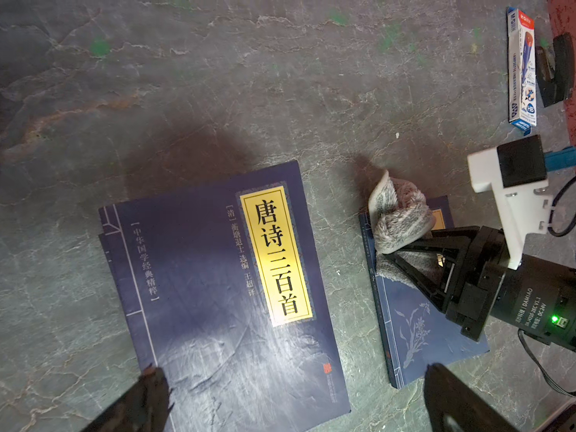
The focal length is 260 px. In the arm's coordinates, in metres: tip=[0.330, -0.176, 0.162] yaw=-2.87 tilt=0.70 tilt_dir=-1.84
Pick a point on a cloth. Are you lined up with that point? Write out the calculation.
Cloth: pixel (401, 219)
Spot straight below the gripper: (242, 324)
Offset right in the picture ≈ 0.149 m
Offset up in the picture ≈ 0.077 m
Picture right, in the arm's axes = (cos(yaw), sin(yaw)) = (cos(-2.87), sin(-2.87)) = (-0.963, -0.268)
Picture up, in the arm's axes = (-sin(yaw), cos(yaw)) = (0.268, -0.963)
Move = offset right * picture right + offset up * picture up = 0.149 * (-0.963, -0.268) + 0.077 * (0.268, -0.963) = (-0.123, -0.114) m
Target = tip + move = (0.330, -0.176) + (-0.123, -0.114) = (0.207, -0.290) m
Length of the move = sqrt((-0.123)^2 + (-0.114)^2) = 0.168 m
Lined up (within 0.02 m)? 0.168 >= 0.02, so no
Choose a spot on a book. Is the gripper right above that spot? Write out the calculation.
Book: pixel (431, 334)
Spot straight below the gripper: (242, 324)
Offset right in the picture ≈ 0.233 m
Offset up in the picture ≈ -0.040 m
Picture right, in the arm's axes = (cos(yaw), sin(yaw)) = (cos(-2.87), sin(-2.87)) = (-0.963, -0.268)
Picture up, in the arm's axes = (-sin(yaw), cos(yaw)) = (0.268, -0.963)
Move = offset right * picture right + offset up * picture up = 0.233 * (-0.963, -0.268) + (-0.040) * (0.268, -0.963) = (-0.235, -0.024) m
Target = tip + move = (0.330, -0.176) + (-0.235, -0.024) = (0.095, -0.200) m
Length of the move = sqrt((-0.235)^2 + (-0.024)^2) = 0.236 m
Lined up (within 0.02 m)? 0.236 >= 0.02, so no
